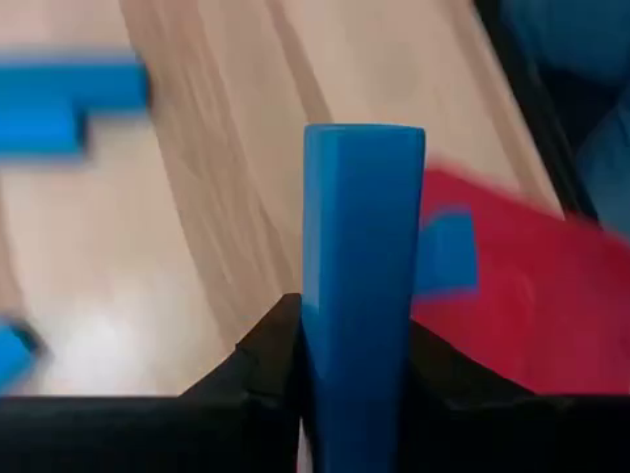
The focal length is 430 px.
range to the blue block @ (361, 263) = 65 millimetres.
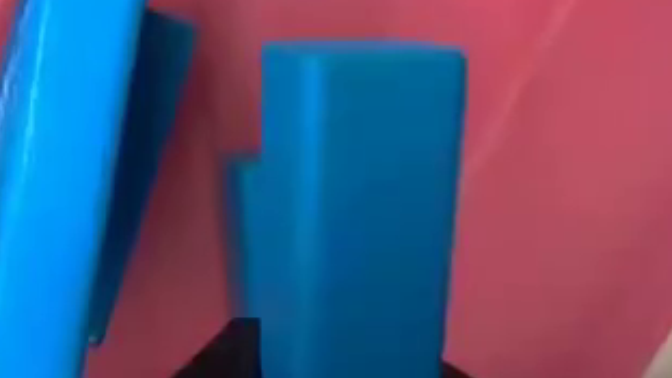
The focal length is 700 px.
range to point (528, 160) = 163 millimetres.
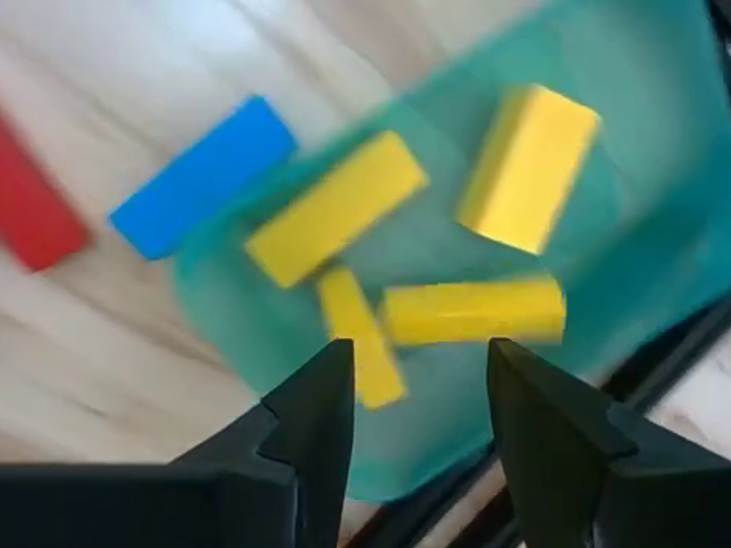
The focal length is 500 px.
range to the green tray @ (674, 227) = 221 millimetres.
